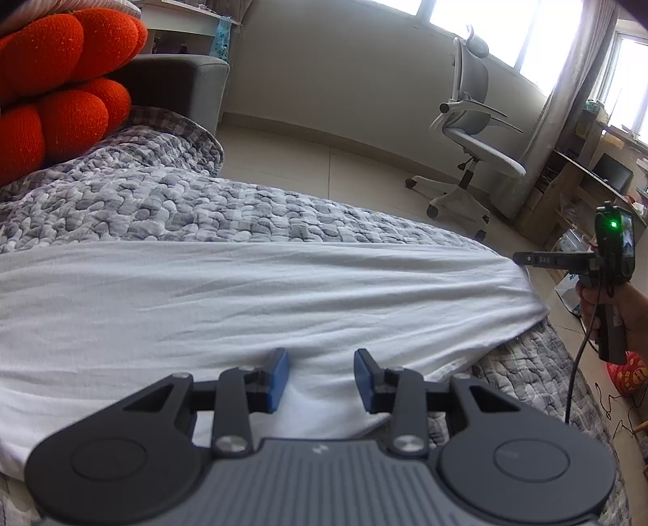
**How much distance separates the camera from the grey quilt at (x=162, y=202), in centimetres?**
approximately 24.0 centimetres

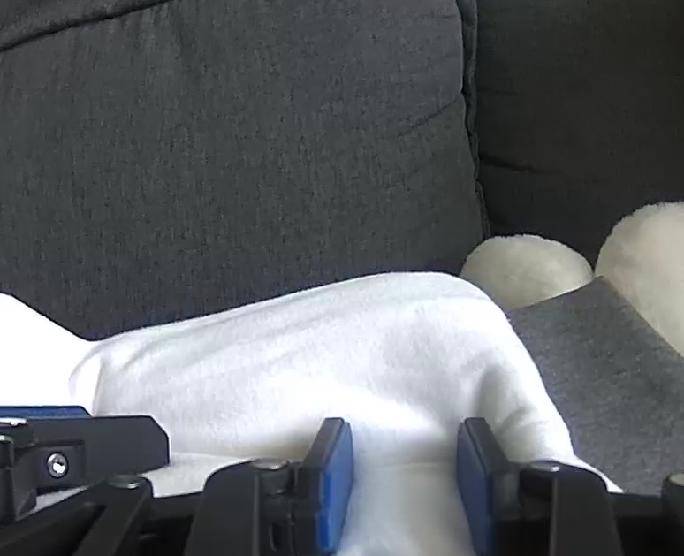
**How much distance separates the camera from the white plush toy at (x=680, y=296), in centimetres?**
approximately 23.2 centimetres

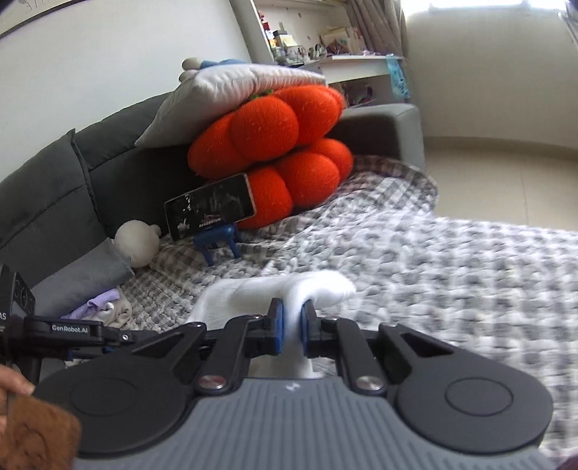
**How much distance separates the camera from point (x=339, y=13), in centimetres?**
approximately 143.9 centimetres

